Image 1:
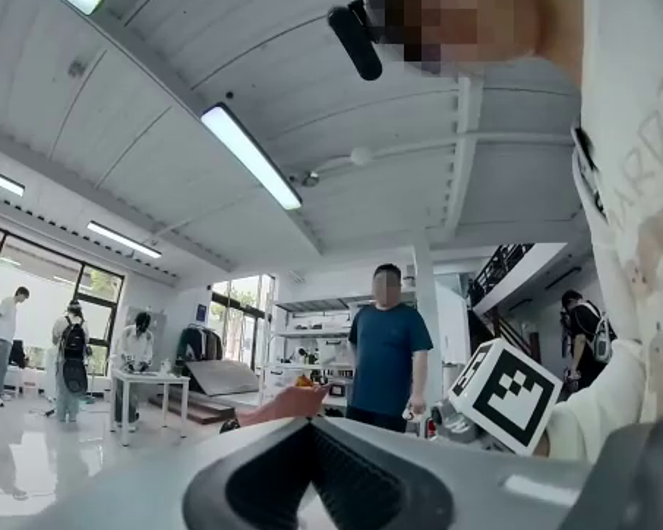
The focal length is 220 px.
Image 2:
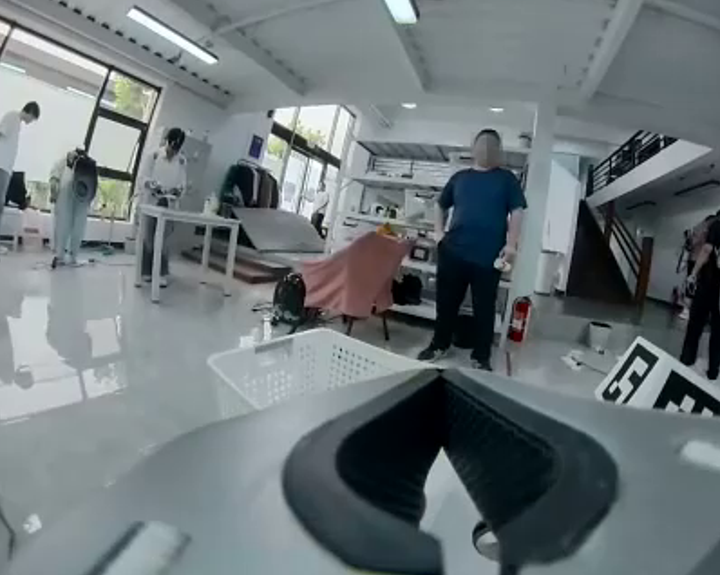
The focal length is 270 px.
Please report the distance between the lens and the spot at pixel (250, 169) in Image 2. The z-distance from the camera to the spot at pixel (250, 169) in Image 2 is 5.06 meters.
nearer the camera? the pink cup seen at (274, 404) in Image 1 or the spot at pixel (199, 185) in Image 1 Of the spot at pixel (199, 185) in Image 1 and the pink cup seen at (274, 404) in Image 1, the one nearer the lens is the pink cup seen at (274, 404) in Image 1.
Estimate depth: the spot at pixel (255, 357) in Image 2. Looking through the camera, the spot at pixel (255, 357) in Image 2 is about 0.47 meters away.
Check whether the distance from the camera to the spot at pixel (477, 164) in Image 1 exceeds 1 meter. Yes.
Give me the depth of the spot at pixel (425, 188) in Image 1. The distance from the camera to the spot at pixel (425, 188) in Image 1 is 2.44 meters.
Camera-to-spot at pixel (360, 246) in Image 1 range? The spot at pixel (360, 246) in Image 1 appears at a camera distance of 3.36 meters.
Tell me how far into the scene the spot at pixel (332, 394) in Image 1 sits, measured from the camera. The spot at pixel (332, 394) in Image 1 lies at roughly 2.38 meters from the camera.
